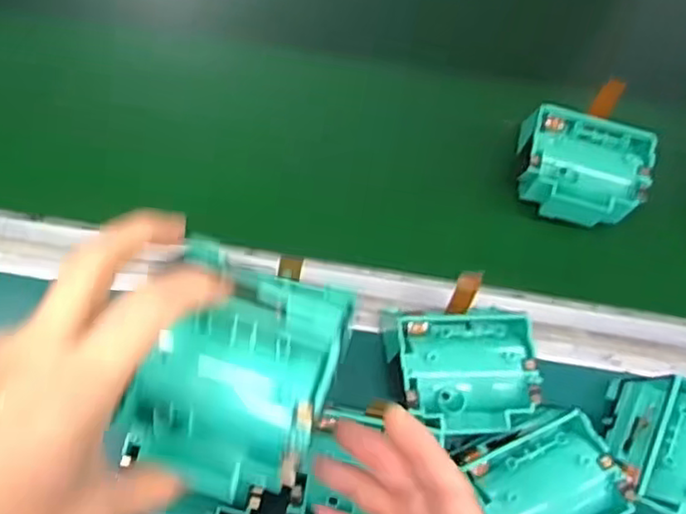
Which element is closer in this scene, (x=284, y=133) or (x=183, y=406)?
(x=183, y=406)

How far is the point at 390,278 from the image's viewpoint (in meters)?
0.421

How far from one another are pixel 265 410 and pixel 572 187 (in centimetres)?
28.1

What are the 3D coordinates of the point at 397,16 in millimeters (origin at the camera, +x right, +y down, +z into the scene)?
(58, -288, 819)

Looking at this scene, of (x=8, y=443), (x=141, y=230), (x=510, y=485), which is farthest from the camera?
(x=510, y=485)

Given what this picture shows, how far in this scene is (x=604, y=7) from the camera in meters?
0.740

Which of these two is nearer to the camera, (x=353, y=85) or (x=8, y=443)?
(x=8, y=443)

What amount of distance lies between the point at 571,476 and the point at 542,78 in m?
0.559

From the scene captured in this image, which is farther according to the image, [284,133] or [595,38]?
[284,133]

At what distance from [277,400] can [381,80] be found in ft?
2.271

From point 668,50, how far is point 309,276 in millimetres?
544

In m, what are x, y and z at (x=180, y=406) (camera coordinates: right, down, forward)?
(-0.059, 0.054, 0.223)

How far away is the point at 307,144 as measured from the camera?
35.08 inches

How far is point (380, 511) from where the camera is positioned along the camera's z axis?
26.4 cm

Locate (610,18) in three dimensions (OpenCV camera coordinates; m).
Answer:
(0.273, -0.248, 0.745)

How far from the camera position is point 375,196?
89.9cm

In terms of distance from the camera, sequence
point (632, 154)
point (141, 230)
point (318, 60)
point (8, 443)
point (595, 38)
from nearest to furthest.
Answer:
1. point (8, 443)
2. point (141, 230)
3. point (632, 154)
4. point (595, 38)
5. point (318, 60)

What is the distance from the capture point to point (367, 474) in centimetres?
26.2

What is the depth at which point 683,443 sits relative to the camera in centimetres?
35.7

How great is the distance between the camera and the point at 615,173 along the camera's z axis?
16.99 inches

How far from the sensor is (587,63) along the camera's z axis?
766 mm

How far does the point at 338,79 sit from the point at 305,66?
1.76 inches

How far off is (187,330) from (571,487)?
0.729ft
